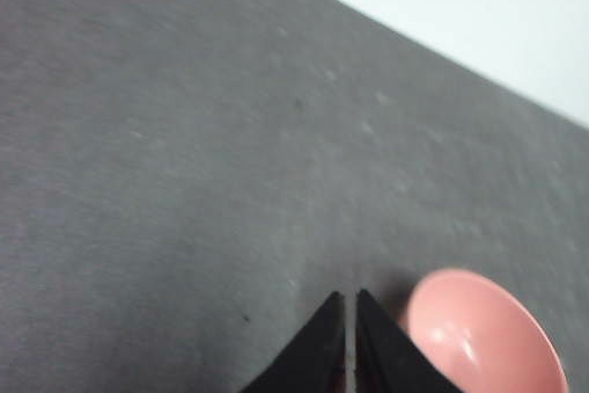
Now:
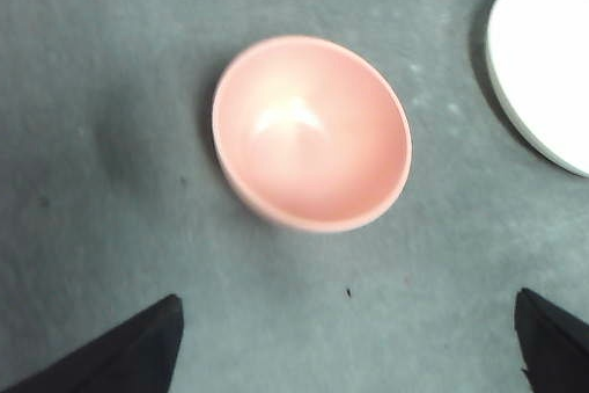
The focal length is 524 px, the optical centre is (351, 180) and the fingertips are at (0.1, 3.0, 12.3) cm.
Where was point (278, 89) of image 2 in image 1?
[456, 315]
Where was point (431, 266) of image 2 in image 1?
out of view
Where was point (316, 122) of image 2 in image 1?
[475, 358]
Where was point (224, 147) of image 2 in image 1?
[416, 334]
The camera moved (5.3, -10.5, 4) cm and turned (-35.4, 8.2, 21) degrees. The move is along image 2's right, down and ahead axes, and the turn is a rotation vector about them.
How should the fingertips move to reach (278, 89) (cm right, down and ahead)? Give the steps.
Same point in image 1: (456, 315)
Lens distortion: small
Without the rotation = (456, 315) rotated by (35.4, -8.2, -21) degrees = (363, -49)
Disparity in y = -49 - 89 = -138 px
Pixels from centre = -49 - 180 = -229 px
Depth = (focal length * move down - pixels from centre * move ahead) / disparity = (524 * (-10.5) - (-229) * 4) / (-138) = (-5502 - (-916)) / (-138) = -4586 / (-138) = 33.2 cm
Right of the camera = (x - centre x) * depth / focal length = (278 - 351) * 33.2 / 524 = -4.6 cm
Down from the camera = (y - centre y) * depth / focal length = (89 - 180) * 33.2 / 524 = -5.8 cm
From the fingertips = (right, down, depth) - fingertips = (-4.6, -5.8, 33.2) - (0.1, 3.0, 12.3) = (-4.7, -8.8, 20.9) cm
If I closed now, would that point be between the fingertips? no
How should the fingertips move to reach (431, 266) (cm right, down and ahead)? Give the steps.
Same point in image 1: out of view, so can't triangulate
Estimated depth: about 36.9 cm
Right of the camera = (x - centre x) * depth / focal length = (431 - 351) * 36.9 / 524 = 5.6 cm
Down from the camera = (y - centre y) * depth / focal length = (266 - 180) * 36.9 / 524 = 6.1 cm
From the fingertips = (right, down, depth) - fingertips = (5.6, 6.1, 36.9) - (0.1, 3.0, 12.3) = (5.5, 3.1, 24.6) cm
If I closed now, would that point be between the fingertips? no
